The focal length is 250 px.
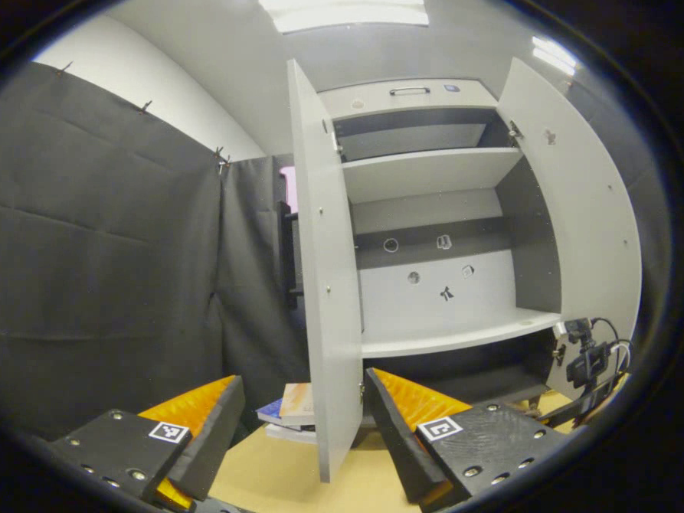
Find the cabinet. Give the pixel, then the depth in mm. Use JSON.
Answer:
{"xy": [434, 226], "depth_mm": 750}

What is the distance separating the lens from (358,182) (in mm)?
670

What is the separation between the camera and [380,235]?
2.651 ft

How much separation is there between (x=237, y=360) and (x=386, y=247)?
1.016 metres

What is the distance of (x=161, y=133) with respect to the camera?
2.789ft

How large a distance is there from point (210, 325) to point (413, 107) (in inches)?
53.32

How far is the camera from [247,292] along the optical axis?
1177mm

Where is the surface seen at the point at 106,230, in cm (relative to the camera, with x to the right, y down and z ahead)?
(-83.9, -10.8, 57.2)

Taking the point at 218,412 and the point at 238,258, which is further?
the point at 238,258

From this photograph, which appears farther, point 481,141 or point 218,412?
point 481,141

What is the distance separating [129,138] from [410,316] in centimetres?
140.5

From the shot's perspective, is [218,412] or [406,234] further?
[406,234]

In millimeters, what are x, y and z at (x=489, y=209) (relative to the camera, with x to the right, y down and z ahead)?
(493, -167, 684)

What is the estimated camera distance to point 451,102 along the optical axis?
490 millimetres

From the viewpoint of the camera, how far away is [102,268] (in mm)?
542

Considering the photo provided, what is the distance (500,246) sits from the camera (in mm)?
654

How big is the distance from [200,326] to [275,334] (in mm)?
382

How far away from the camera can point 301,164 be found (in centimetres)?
27.0
